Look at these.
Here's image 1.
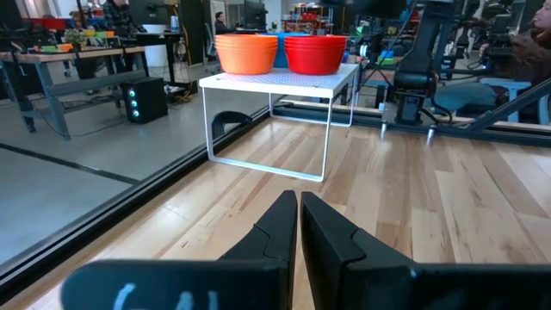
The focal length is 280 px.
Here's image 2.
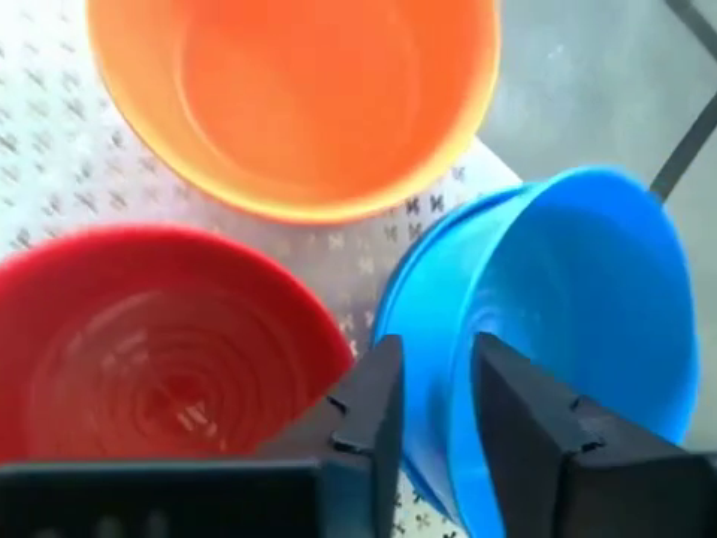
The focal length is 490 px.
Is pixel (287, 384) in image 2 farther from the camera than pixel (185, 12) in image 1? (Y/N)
N.
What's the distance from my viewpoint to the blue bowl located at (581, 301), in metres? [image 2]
0.16 m.
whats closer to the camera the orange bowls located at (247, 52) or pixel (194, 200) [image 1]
Pixel (194, 200).
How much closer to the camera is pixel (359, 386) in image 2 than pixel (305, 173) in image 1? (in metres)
0.41 m.
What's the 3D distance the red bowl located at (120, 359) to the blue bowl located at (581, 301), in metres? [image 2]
0.16 m.
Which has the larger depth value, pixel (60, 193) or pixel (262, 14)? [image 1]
Pixel (262, 14).
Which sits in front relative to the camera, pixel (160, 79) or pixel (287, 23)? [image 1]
Pixel (160, 79).
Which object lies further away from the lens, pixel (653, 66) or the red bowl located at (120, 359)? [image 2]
Pixel (653, 66).
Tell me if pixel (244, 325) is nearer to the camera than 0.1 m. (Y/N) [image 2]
N.
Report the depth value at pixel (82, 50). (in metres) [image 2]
0.19 m.
